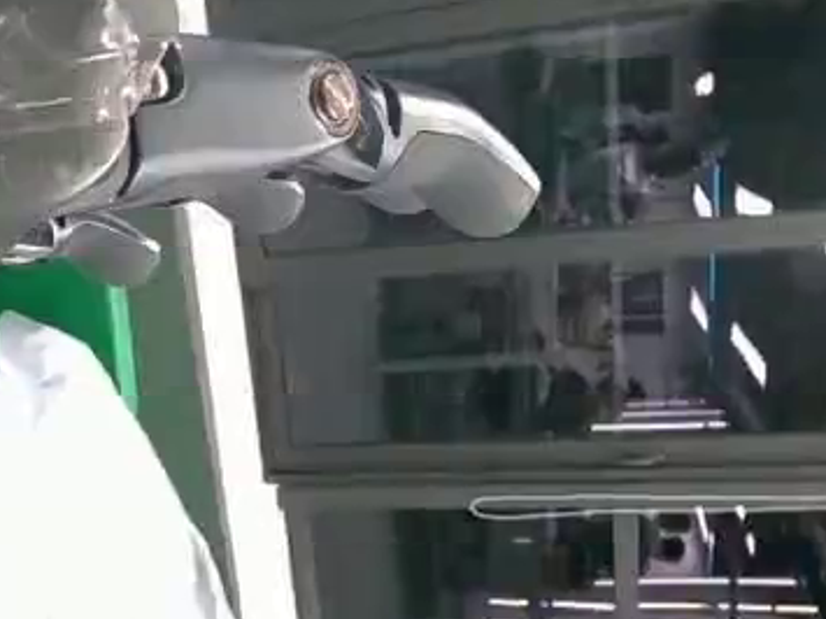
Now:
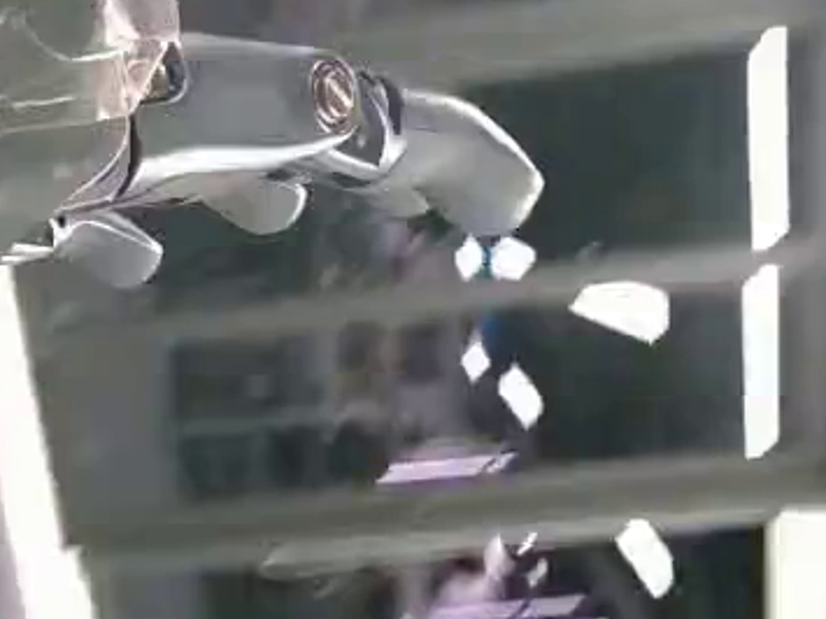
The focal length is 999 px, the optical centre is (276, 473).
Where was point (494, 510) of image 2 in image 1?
[725, 471]
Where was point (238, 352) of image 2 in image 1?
[455, 288]
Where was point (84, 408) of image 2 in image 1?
[293, 339]
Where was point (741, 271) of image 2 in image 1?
out of view
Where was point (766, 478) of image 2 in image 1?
out of view
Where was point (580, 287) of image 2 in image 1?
out of view
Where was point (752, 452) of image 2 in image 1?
out of view
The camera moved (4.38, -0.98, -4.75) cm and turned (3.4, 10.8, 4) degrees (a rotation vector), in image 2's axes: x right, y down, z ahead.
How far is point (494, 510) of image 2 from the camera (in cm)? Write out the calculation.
Match in image 1: (725, 471)
Lens distortion: small
Without the rotation = (725, 471) rotated by (-3.4, -10.8, -4) degrees = (515, 506)
Shift in x = 515 - 494 = 21 px
Pixels from centre = 515 - 276 = 239 px
Depth = (focal length × move right - pixels from centre × move ahead) / shift = (999 × 4.38 - 239 × (-4.75)) / 21 = (4375.62 - (-1135.25)) / 21 = 5510.87 / 21 = 262.4 cm
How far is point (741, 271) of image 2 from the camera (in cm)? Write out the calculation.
Match in image 1: out of view, so can't triangulate
Estimated depth ≈ 246.5 cm
